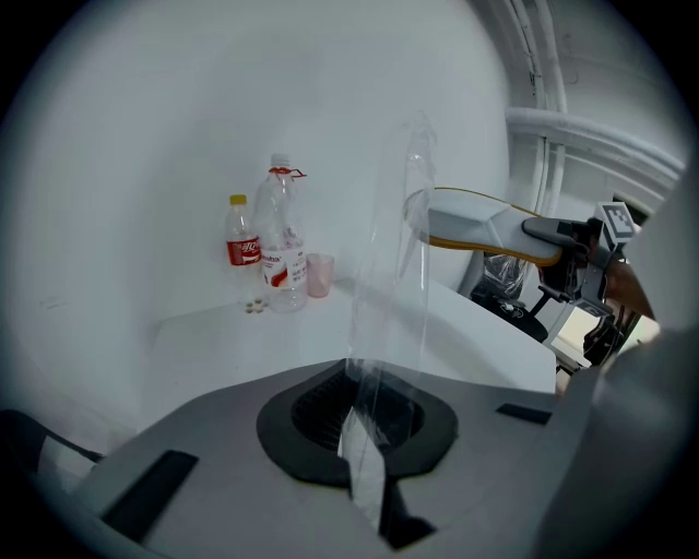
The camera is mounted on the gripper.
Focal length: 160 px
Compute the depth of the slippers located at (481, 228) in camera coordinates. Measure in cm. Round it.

20cm from the camera.

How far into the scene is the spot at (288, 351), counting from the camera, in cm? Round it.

About 26cm.

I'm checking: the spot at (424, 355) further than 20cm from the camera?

yep

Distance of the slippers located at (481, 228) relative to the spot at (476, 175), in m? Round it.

Close to 0.91m.

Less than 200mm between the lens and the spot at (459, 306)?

nope

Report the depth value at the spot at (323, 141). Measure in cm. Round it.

Looks like 29cm.

